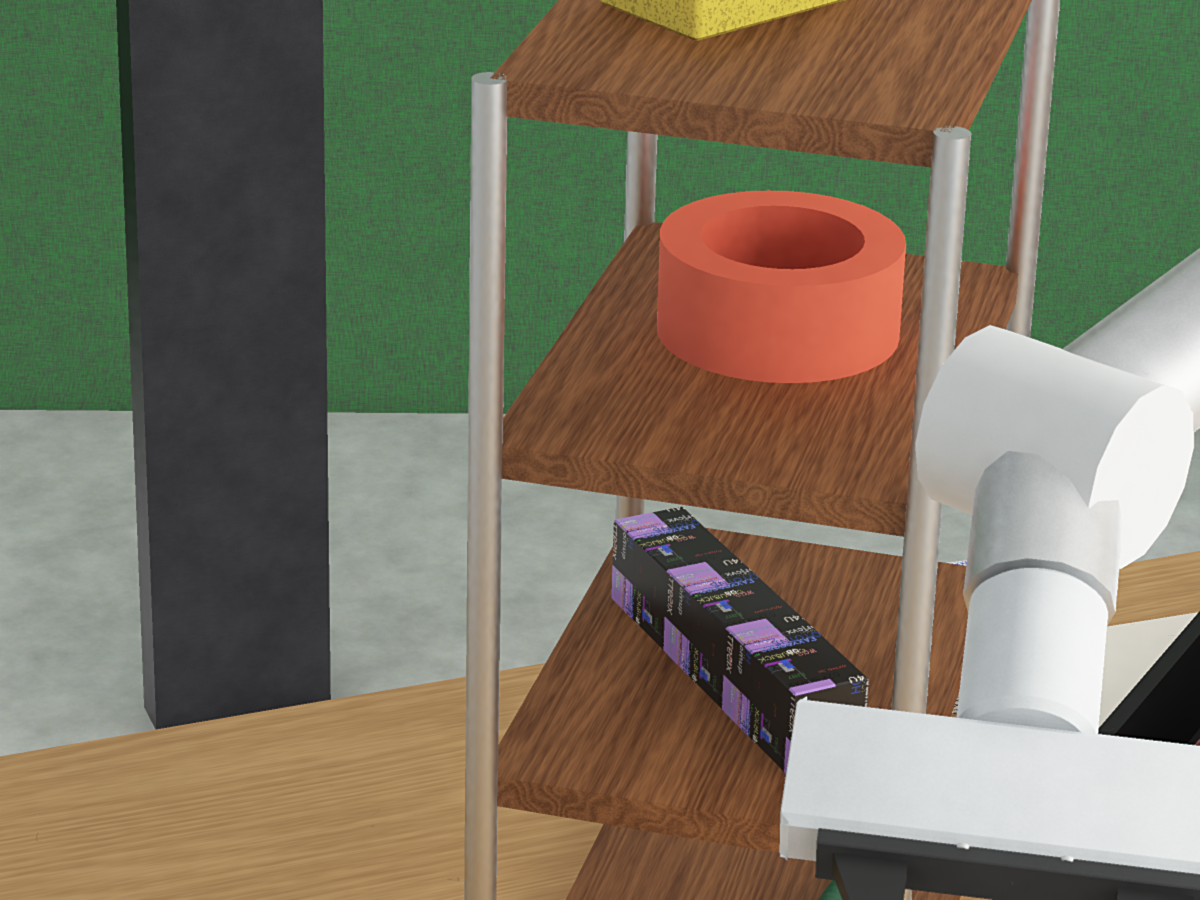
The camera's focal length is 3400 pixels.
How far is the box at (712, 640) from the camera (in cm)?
168.6
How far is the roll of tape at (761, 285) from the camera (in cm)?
156.1
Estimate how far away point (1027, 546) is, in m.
1.165
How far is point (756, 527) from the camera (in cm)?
410.0
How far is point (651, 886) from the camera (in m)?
1.773
